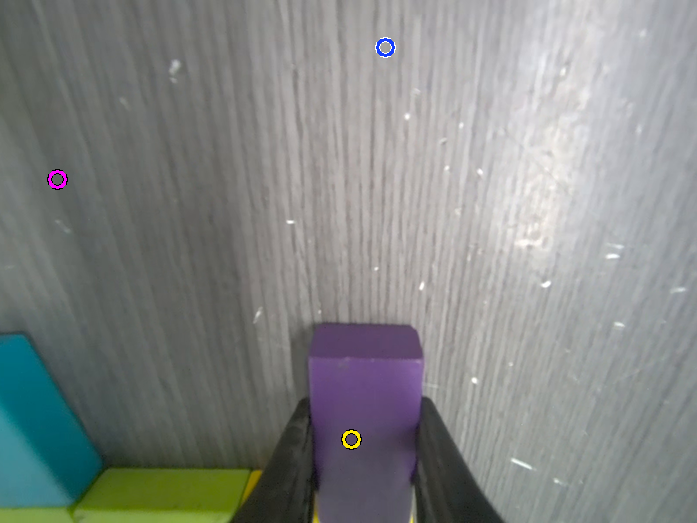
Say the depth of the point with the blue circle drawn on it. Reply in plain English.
About 60 mm from the camera.

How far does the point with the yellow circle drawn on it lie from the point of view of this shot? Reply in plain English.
The point with the yellow circle drawn on it sits about 83 mm away.

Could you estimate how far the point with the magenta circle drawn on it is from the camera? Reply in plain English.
The point with the magenta circle drawn on it sits about 76 mm away.

